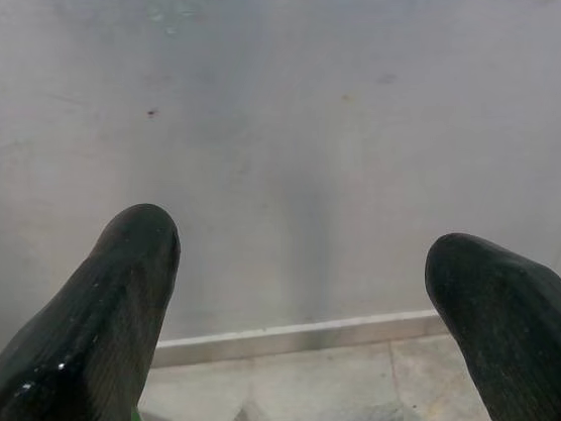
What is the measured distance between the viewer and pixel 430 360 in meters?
1.024

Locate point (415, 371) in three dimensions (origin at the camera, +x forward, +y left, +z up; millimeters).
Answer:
(1001, -332, -396)

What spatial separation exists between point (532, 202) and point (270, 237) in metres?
0.577

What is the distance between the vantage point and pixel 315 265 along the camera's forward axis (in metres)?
0.918

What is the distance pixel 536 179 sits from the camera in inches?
34.08

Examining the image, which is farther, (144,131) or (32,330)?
(144,131)

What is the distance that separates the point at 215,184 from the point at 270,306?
0.341 metres

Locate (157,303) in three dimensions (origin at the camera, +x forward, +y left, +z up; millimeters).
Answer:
(87, 26, -20)

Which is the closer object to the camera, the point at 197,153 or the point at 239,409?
the point at 197,153

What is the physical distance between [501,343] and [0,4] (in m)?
0.742

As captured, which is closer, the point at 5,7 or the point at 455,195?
the point at 5,7

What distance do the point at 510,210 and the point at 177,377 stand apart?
2.859 feet

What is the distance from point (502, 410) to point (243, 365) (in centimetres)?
102.6

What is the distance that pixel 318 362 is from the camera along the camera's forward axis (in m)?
1.025

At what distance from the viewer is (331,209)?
853 millimetres

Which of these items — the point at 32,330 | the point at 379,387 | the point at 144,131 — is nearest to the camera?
the point at 32,330

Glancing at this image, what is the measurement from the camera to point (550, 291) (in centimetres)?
6.9

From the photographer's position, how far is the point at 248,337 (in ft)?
3.297

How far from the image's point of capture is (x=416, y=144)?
31.64 inches

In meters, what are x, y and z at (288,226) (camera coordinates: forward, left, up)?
(0.860, -0.016, -0.035)

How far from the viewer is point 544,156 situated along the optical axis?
2.758 ft

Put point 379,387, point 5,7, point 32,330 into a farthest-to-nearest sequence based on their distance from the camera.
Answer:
point 379,387
point 5,7
point 32,330

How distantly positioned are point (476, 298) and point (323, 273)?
863 millimetres
